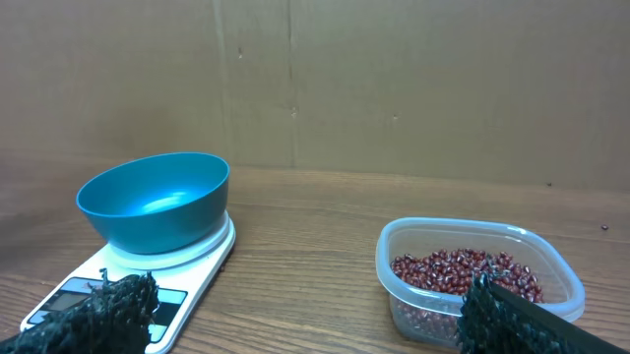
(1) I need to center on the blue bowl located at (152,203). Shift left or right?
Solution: Left!
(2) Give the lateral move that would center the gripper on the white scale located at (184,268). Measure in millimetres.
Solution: Best guess: 142 millimetres left.
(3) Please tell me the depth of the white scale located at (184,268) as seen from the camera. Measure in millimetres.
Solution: Looks like 350 millimetres.
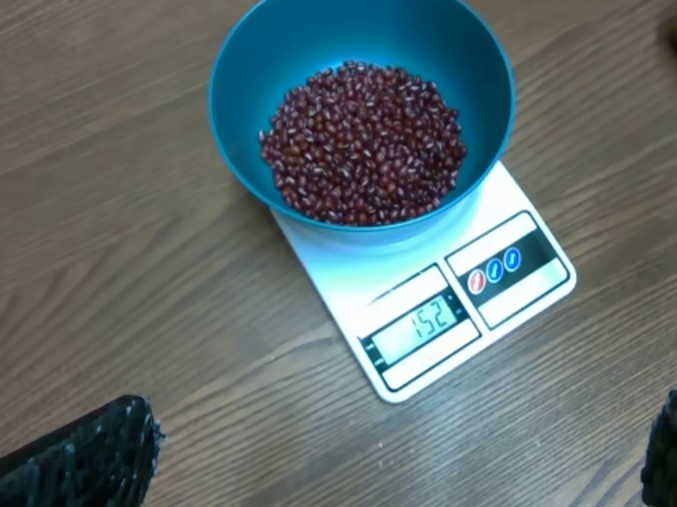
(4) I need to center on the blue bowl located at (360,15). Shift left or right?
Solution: Left!
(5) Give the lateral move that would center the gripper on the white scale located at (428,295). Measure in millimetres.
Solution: Best guess: 11 millimetres right.
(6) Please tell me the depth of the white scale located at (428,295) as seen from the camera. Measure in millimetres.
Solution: Looks like 333 millimetres.
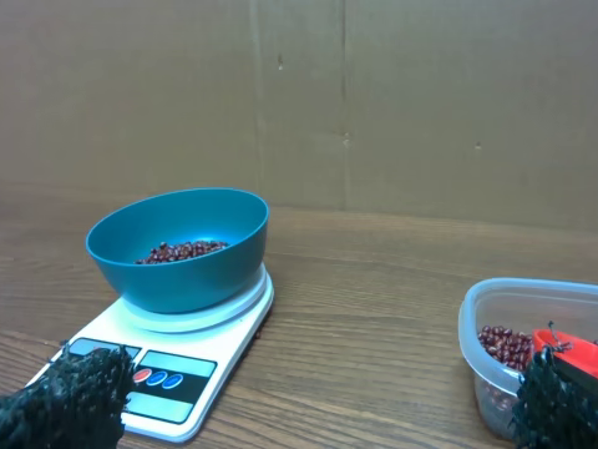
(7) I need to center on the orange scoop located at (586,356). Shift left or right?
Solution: Right!
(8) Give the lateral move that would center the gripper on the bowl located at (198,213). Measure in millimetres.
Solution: Best guess: 153 millimetres left.
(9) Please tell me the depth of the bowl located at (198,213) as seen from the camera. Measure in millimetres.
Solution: Looks like 465 millimetres.
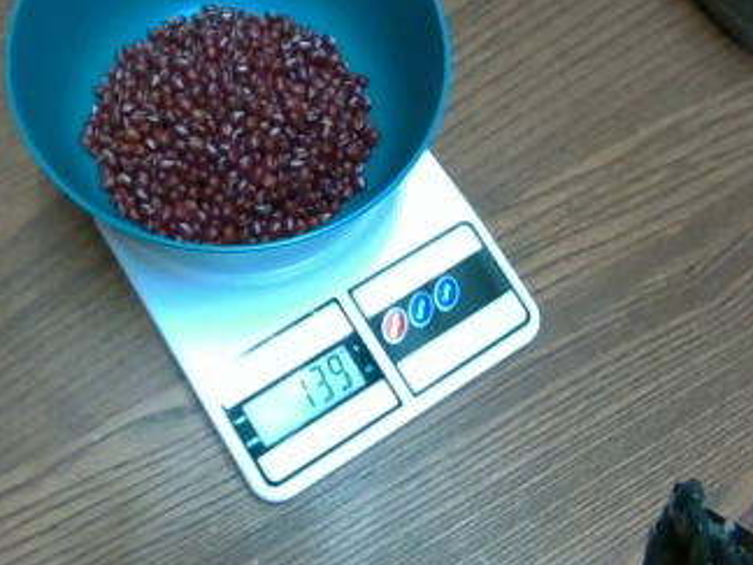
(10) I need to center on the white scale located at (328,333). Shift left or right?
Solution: Right!
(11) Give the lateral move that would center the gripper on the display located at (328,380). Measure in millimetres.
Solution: Best guess: 13 millimetres right.
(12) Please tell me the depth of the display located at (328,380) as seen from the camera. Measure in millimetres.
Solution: Looks like 330 millimetres.
